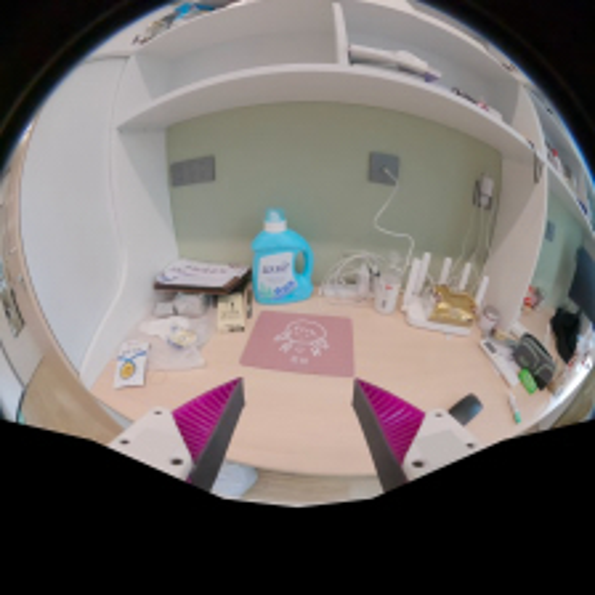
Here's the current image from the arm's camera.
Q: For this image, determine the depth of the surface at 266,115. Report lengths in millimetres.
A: Approximately 518 mm
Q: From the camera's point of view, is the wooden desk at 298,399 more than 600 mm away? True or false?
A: False
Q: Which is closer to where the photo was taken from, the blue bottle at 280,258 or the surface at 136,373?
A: The surface at 136,373
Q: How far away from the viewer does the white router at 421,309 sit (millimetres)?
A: Approximately 628 mm
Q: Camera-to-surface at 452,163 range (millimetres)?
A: Approximately 505 mm
